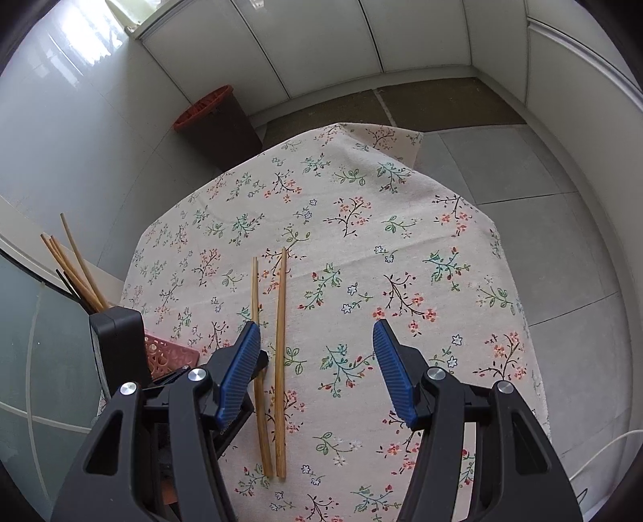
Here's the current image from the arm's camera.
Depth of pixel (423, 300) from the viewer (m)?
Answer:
around 0.197 m
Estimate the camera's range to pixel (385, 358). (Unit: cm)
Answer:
around 10.3 cm
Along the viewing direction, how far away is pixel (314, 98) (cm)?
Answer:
around 87.8 cm
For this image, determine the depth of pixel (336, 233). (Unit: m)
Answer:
around 0.263 m
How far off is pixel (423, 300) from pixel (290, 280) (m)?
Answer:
around 0.134 m
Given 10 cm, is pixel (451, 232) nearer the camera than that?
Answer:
no
